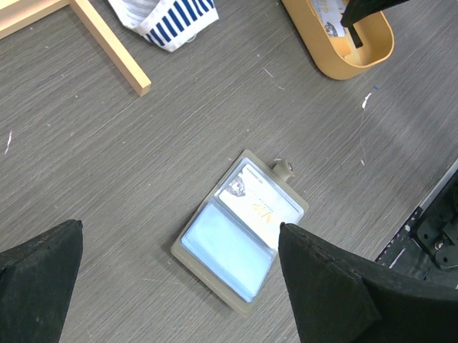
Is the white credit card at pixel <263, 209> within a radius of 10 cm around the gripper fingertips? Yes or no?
No.

